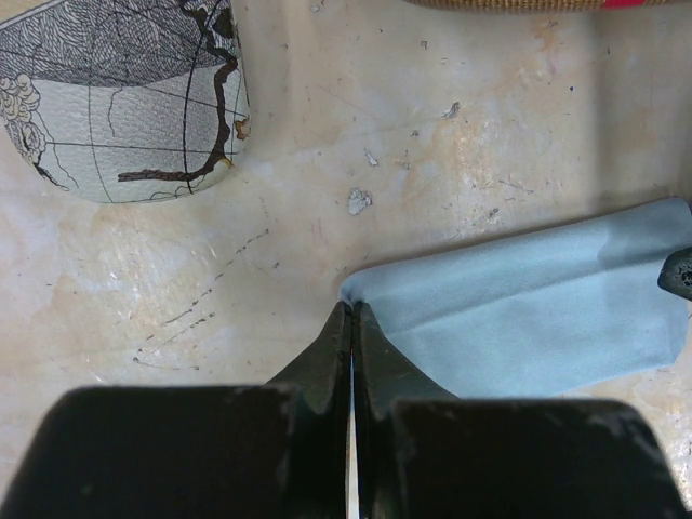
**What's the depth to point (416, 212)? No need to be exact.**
about 15 centimeters

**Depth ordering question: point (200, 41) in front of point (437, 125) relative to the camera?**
yes

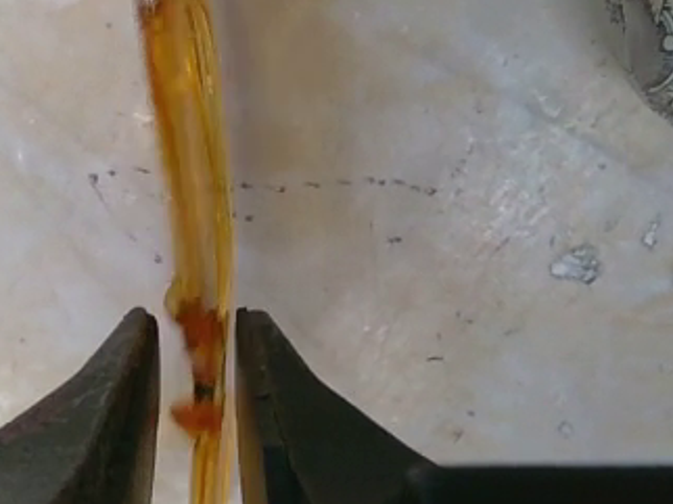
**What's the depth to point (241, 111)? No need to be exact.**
about 15 centimeters

